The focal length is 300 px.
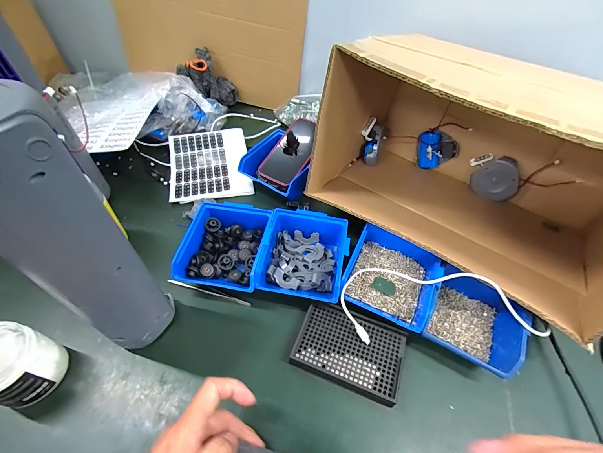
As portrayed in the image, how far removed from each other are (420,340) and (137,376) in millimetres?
375

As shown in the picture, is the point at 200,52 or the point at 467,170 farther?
the point at 200,52

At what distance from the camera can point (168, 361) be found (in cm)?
39.1

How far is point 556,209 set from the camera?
53.0 centimetres

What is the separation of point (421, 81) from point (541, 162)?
1.183 ft

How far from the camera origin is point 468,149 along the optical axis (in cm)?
58.3

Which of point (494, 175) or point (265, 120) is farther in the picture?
point (265, 120)

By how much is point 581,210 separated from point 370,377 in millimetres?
466

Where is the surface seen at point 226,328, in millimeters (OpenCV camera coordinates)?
(-106, 143, 418)

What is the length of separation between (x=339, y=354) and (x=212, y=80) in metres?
0.67

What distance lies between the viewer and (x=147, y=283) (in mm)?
355

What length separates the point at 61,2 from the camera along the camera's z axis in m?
0.86

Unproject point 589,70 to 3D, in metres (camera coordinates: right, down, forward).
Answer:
(0.646, -0.348, 0.671)

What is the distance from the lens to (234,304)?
443 mm

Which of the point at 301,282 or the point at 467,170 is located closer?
the point at 301,282

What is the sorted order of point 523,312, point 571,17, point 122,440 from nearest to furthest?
point 122,440 < point 523,312 < point 571,17

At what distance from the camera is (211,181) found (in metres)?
0.60

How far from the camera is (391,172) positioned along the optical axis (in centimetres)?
63.5

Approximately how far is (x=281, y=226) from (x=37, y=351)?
34.0 cm

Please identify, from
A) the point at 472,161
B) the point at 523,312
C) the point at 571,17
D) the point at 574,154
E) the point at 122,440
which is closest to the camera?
the point at 122,440

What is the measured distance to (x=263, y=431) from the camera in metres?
0.34

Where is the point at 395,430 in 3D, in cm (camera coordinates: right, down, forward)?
(10.6, 23.0, 33.7)

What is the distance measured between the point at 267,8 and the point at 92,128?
17.61 inches
